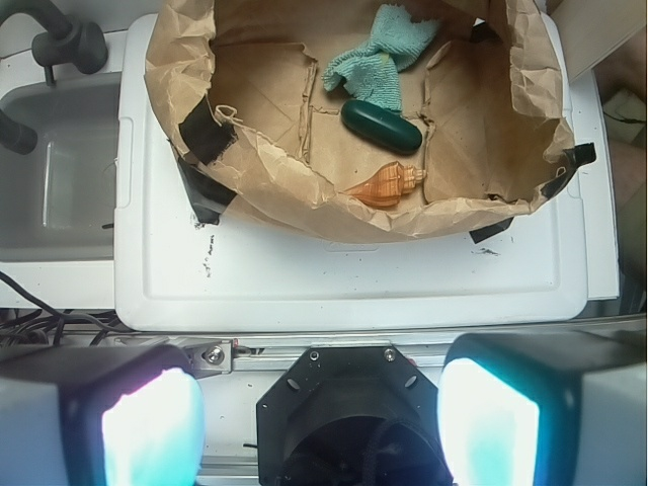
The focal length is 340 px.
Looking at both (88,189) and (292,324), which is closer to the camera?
(292,324)

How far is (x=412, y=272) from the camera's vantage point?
276 millimetres

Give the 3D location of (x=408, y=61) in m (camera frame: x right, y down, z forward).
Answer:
(0.085, -0.159, 0.276)

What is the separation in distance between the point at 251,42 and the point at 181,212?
0.540ft

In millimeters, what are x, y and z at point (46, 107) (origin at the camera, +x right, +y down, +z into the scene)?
(-294, -157, 348)

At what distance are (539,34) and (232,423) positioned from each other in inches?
14.09

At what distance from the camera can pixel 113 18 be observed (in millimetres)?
304

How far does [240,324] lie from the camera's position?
0.916ft

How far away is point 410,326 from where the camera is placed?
274mm

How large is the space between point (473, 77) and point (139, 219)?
31.7cm

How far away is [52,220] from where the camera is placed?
1.213ft

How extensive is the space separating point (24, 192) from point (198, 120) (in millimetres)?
325

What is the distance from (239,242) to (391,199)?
0.132 metres

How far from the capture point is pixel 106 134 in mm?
373

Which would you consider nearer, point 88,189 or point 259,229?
point 259,229

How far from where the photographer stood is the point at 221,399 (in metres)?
0.280

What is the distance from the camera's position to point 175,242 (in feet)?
0.939

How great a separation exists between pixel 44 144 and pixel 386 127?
1.285ft

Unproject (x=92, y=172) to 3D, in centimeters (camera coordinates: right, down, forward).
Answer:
(-24.9, -8.7, 37.4)

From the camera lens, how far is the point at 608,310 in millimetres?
271

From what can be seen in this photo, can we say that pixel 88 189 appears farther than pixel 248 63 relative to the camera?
Yes
